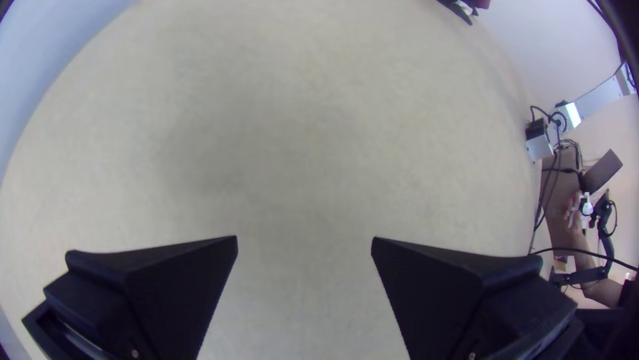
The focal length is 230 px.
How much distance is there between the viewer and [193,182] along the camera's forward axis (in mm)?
170

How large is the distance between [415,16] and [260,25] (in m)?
0.27

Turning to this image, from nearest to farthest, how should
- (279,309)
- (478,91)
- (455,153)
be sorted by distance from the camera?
(279,309)
(455,153)
(478,91)

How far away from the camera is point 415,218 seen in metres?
0.21

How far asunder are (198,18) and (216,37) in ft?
0.16

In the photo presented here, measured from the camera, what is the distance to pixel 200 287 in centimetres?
7.2

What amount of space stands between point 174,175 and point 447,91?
1.117 feet

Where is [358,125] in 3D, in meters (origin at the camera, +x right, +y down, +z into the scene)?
(0.052, -0.057, 0.209)

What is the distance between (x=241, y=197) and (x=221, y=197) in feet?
0.06

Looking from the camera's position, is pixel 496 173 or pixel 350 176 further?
pixel 496 173

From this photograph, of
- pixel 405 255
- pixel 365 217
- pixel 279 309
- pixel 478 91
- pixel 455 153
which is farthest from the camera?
pixel 478 91

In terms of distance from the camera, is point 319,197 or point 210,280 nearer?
point 210,280

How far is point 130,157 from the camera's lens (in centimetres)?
16.1

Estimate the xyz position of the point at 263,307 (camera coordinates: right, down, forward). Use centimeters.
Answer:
(-3.2, 9.9, 16.5)

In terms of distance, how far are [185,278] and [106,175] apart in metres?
0.17

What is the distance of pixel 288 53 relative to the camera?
0.683ft

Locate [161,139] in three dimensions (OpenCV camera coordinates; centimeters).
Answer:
(-12.3, -3.9, 16.9)

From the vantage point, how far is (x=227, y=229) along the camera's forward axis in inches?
6.69

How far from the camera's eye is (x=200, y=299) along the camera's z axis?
0.231ft

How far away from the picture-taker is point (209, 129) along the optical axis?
0.18 metres

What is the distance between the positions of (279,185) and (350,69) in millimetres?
146

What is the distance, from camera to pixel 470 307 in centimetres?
4.5
